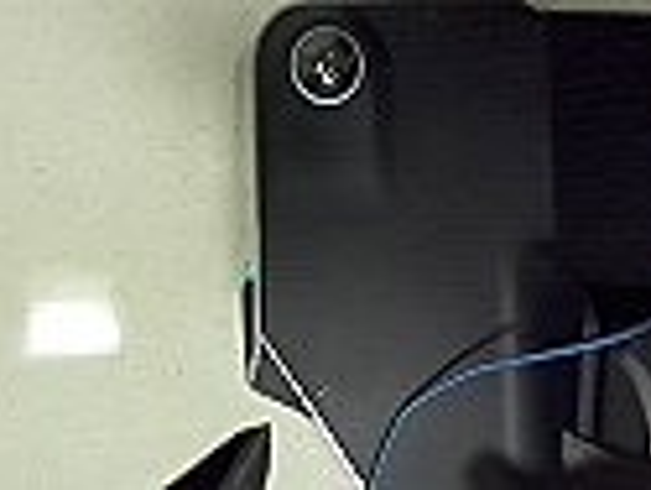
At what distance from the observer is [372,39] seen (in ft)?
1.160

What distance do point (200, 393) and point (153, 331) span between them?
4.33 inches

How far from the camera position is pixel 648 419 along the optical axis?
30.5 centimetres

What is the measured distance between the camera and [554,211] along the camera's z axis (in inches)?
15.53

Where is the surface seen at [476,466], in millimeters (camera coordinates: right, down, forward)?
(109, 160, 339)

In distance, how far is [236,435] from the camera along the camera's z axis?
0.109m

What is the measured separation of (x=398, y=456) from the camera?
34.4 centimetres

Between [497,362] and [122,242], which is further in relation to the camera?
[122,242]

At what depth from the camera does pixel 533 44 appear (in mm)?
365

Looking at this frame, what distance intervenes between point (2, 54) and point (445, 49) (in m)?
0.577

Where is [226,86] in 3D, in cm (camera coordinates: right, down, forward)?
(-13.1, -21.1, 63.1)

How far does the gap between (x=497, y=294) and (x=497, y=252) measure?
0.103 ft

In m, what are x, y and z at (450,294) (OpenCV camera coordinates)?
(0.093, 0.037, 0.352)

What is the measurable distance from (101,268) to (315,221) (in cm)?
41.8

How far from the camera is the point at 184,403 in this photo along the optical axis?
0.668 metres

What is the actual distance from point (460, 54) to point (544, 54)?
0.220ft

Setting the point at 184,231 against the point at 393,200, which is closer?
the point at 393,200

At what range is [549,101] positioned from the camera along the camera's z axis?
40.3cm

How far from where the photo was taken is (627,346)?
31.7 cm

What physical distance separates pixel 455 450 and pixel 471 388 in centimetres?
4.7
